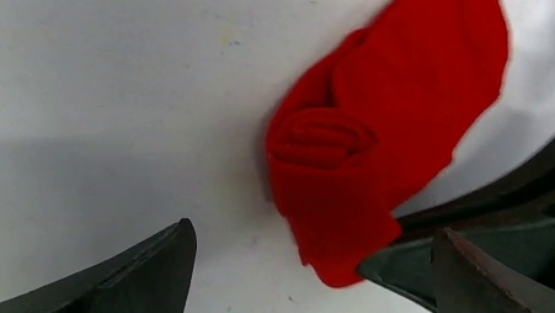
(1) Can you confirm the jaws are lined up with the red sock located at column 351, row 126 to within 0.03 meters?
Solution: yes
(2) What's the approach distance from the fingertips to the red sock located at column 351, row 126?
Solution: 0.039 meters
